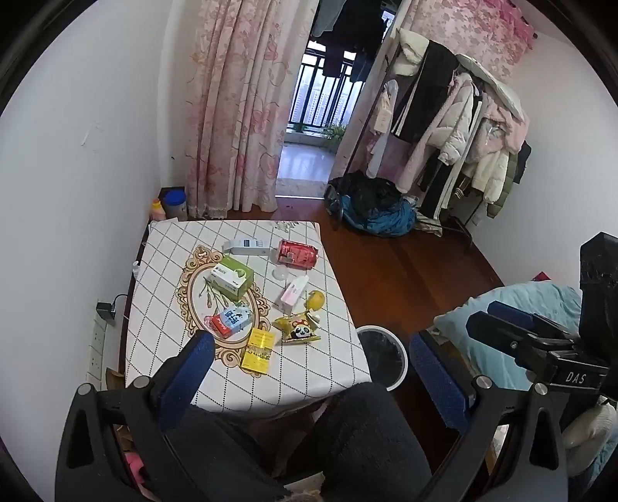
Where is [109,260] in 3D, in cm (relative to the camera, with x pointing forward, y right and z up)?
(62.7, -72.6, 0.6)

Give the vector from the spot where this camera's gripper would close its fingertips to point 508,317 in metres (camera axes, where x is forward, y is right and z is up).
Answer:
(0.041, 0.198, -0.020)

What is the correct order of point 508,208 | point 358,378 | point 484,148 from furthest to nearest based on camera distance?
point 508,208 → point 484,148 → point 358,378

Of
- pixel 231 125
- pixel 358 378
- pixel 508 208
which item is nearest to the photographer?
pixel 358 378

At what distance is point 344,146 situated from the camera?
1482mm

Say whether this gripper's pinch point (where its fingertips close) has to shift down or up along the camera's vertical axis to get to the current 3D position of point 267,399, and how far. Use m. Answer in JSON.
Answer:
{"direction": "down", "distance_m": 0.240}

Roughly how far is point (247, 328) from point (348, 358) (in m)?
0.24

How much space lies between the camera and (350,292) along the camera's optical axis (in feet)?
4.05

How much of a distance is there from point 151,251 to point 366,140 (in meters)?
1.36

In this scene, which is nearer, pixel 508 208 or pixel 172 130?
pixel 172 130

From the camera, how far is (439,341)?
76.1 centimetres

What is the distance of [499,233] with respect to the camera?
1.67 metres

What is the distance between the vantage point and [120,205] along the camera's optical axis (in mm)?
703

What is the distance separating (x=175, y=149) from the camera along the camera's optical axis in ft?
3.81

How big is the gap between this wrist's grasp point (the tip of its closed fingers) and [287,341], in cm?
38.1

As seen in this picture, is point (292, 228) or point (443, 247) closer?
point (292, 228)

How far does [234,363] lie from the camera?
0.44m

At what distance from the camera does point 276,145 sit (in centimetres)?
124.4

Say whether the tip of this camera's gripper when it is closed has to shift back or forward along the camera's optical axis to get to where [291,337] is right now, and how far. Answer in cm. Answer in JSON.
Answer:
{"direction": "forward", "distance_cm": 35.0}

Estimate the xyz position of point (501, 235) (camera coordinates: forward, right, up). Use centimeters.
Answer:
(164.7, 174.8, 24.5)

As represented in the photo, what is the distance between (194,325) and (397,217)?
4.691ft

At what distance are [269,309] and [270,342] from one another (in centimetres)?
9.4

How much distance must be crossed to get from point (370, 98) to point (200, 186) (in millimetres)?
1144

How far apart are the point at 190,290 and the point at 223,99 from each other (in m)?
0.92

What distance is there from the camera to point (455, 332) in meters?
0.65

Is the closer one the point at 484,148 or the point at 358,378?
the point at 358,378

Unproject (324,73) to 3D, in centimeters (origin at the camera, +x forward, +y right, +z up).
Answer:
(179.0, 12.9, 186.2)
